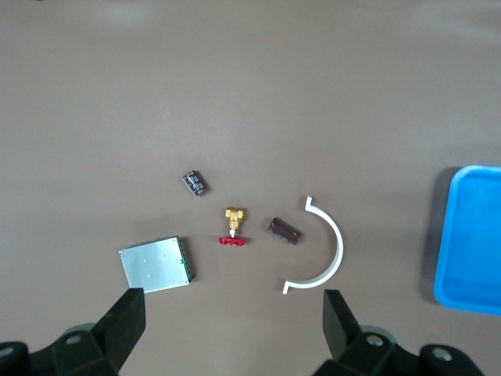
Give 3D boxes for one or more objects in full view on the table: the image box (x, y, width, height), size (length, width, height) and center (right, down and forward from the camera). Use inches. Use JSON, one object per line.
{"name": "white curved handle", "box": [283, 196, 61, 99], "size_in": [7.6, 3.6, 1.0], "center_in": [5.1, 4.7, 23.1]}

